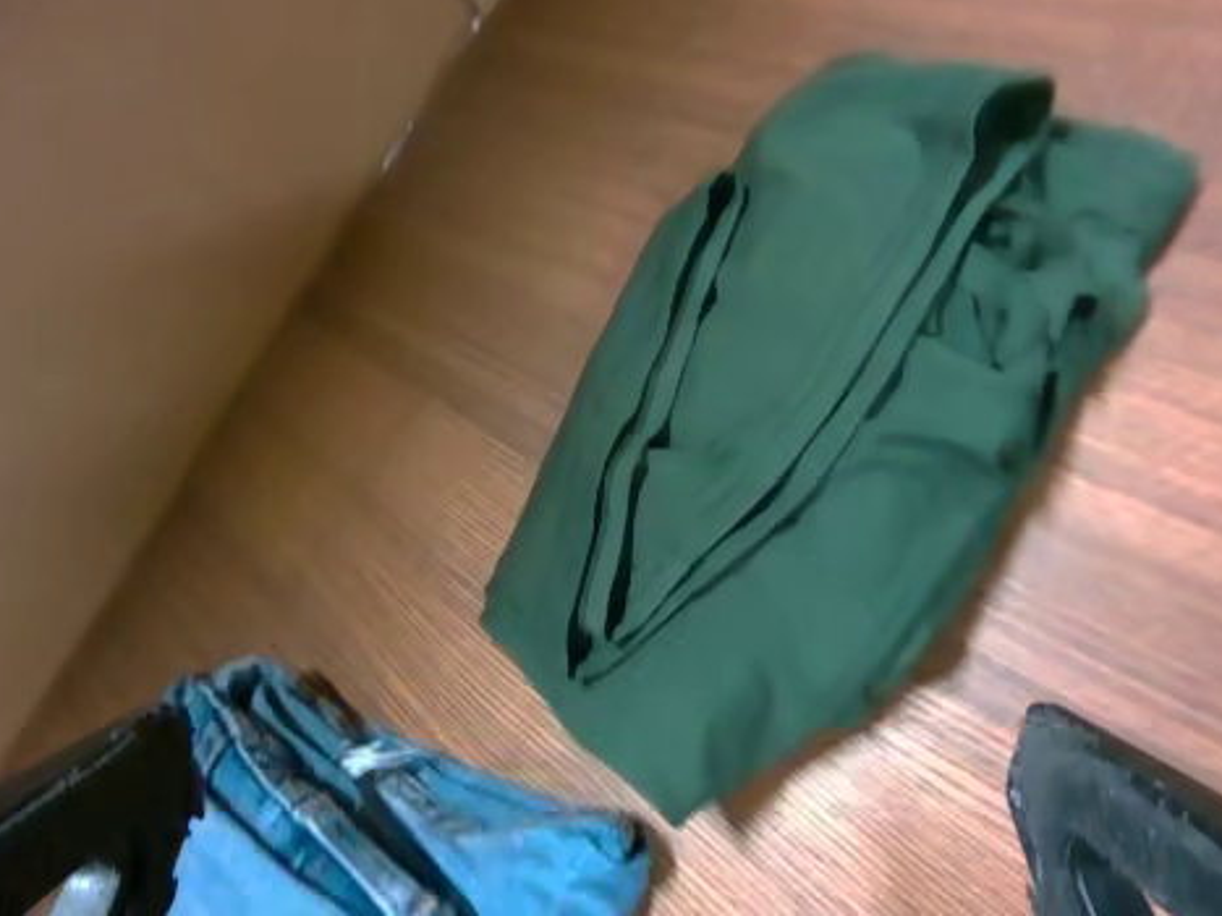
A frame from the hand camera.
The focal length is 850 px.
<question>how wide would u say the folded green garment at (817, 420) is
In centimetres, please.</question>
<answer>14.1</answer>
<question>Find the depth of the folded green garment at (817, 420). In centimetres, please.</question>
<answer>22.7</answer>
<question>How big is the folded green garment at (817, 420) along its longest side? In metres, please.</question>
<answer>0.224</answer>
